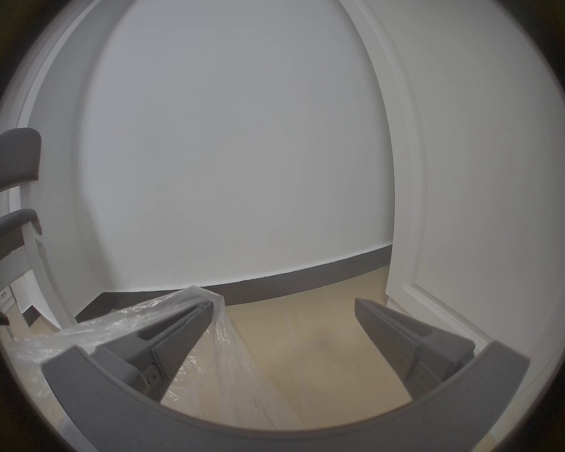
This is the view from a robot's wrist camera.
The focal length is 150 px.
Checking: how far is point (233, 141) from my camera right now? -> That's 370 millimetres.
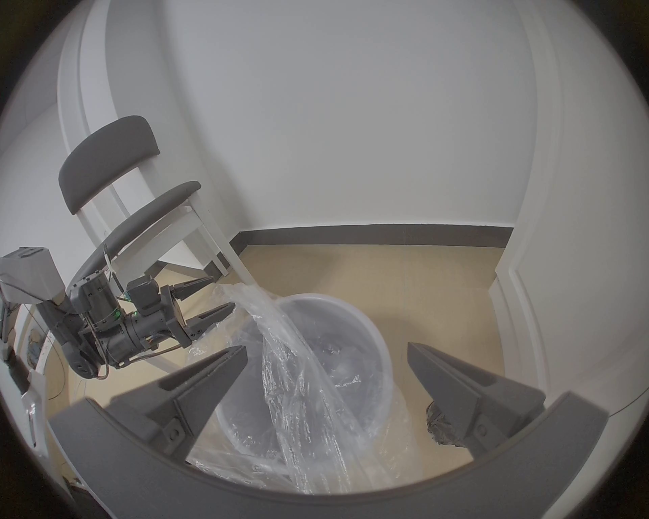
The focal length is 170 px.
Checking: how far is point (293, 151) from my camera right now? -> That's 511 millimetres.
